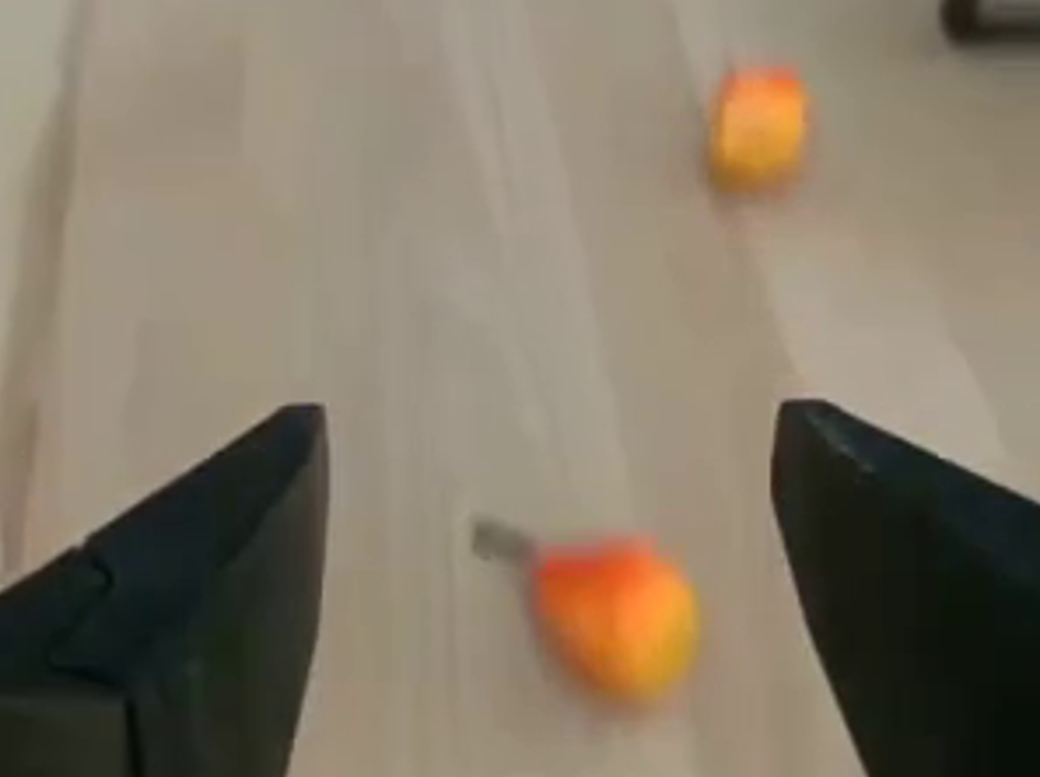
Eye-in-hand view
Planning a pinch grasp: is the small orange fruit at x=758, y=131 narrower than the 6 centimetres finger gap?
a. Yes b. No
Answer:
a
